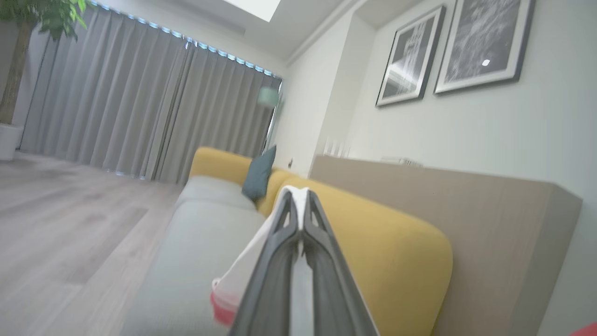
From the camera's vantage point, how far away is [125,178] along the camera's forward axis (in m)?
2.88

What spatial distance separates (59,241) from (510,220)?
2.01 m

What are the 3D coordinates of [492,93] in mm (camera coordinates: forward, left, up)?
(1024, -903, 396)

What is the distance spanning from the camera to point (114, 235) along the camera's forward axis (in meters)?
1.42

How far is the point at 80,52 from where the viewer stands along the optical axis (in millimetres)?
2765

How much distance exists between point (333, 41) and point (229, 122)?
2.00 meters

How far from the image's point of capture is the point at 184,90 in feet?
10.69

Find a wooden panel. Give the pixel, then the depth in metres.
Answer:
(443,206), 0.854 metres

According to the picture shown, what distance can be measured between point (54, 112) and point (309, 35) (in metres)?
3.39

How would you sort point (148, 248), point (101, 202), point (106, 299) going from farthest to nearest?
1. point (101, 202)
2. point (148, 248)
3. point (106, 299)

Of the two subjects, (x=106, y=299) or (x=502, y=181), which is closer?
(x=502, y=181)

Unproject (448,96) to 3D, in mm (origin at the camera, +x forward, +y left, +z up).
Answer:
(1232, -830, 448)

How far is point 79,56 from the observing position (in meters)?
2.76

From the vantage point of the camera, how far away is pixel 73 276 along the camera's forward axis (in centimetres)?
96.2

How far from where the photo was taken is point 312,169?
197.9cm

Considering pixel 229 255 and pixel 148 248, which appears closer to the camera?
pixel 229 255

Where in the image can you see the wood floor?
(61,219)

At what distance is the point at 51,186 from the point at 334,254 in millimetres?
2802

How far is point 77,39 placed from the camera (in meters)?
2.21
